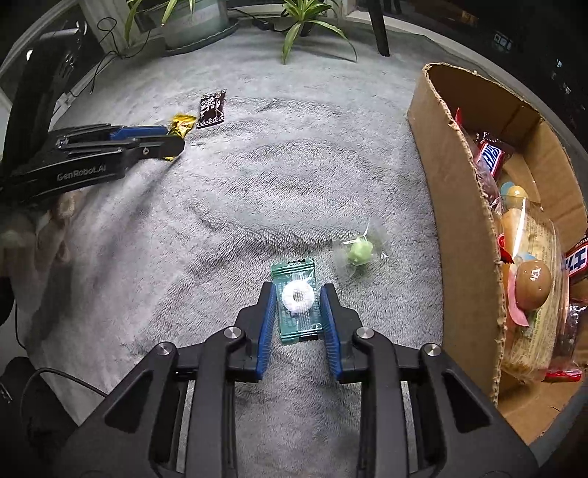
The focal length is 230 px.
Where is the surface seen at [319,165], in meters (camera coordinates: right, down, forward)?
(0.017, -0.047, 0.155)

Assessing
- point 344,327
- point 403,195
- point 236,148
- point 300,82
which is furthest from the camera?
point 300,82

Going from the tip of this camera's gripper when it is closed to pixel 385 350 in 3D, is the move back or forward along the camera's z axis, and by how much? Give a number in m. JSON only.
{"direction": "back", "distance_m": 0.064}

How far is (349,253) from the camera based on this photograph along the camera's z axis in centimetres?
12.6

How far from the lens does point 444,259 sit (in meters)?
0.118

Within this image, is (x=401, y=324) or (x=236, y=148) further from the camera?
(x=236, y=148)

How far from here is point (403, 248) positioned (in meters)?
0.130

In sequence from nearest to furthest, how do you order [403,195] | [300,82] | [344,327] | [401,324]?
[344,327], [401,324], [403,195], [300,82]

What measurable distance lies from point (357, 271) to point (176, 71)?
0.357 m

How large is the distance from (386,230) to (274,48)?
27.8cm

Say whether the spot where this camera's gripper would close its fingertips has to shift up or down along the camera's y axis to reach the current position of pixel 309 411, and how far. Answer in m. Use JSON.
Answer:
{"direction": "down", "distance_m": 0.067}

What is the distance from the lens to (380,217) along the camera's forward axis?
138 millimetres

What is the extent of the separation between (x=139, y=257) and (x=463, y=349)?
0.216 metres

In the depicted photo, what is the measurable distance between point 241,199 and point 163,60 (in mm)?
381

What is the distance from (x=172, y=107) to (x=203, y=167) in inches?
4.68

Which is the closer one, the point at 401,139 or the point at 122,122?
the point at 401,139

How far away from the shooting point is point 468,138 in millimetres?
151

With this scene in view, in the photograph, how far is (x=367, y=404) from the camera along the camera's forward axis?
47 millimetres

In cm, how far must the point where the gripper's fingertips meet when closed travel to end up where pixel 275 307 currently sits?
1.8

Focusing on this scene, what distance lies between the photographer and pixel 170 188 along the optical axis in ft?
0.527

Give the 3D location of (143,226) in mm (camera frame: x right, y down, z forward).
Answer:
(-120, -5, 151)

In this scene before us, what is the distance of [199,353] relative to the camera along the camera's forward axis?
0.067m

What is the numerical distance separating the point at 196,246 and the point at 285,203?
66mm

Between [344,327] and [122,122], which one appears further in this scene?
[122,122]

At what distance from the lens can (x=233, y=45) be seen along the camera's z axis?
0.820 ft

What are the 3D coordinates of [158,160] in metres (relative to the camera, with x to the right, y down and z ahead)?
(-0.124, -0.066, 0.174)

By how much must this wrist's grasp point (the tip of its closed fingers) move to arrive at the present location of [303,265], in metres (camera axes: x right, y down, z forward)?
(0.004, -0.018, 0.002)
